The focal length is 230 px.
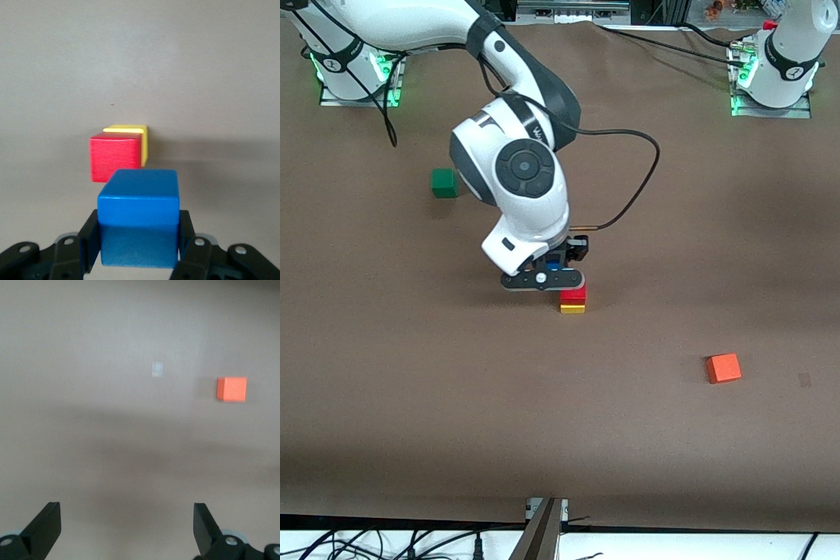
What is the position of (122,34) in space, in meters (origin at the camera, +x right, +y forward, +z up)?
(-0.023, 0.305, 0.141)

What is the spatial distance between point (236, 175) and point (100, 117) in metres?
0.214

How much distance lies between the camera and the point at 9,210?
37.2 cm

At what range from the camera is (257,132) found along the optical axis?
30.4cm

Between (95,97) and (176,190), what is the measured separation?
0.224m

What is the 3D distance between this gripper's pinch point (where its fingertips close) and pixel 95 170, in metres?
0.099

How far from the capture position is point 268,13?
277 millimetres

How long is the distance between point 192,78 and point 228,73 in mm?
48

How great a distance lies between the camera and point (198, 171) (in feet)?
1.061

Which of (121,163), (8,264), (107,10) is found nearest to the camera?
(8,264)

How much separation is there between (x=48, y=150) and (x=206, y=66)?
25.8 cm

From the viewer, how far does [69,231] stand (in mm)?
365

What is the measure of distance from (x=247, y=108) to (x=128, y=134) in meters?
0.170

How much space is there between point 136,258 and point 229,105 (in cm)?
23.8

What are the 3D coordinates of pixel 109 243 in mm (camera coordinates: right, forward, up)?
(-19, 142, -65)

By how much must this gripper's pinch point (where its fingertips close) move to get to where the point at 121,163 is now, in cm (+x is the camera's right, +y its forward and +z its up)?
(-2.1, 7.5, 3.6)

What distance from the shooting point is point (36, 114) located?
0.339 meters

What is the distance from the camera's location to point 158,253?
138 millimetres

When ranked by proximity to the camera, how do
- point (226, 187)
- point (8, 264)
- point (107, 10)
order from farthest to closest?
point (226, 187)
point (107, 10)
point (8, 264)

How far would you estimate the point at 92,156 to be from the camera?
24.2cm

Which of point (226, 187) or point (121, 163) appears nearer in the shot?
point (121, 163)

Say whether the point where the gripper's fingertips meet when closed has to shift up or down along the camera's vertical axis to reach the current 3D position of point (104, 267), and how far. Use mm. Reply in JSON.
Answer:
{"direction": "down", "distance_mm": 146}

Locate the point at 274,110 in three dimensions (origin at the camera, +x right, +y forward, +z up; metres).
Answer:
(0.186, 0.296, 0.041)

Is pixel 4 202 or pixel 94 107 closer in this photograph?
pixel 94 107

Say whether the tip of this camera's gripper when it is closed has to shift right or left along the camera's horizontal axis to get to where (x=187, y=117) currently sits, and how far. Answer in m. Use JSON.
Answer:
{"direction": "right", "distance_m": 0.065}

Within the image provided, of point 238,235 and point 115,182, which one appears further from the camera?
point 238,235

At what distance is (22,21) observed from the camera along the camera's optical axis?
12.54 inches
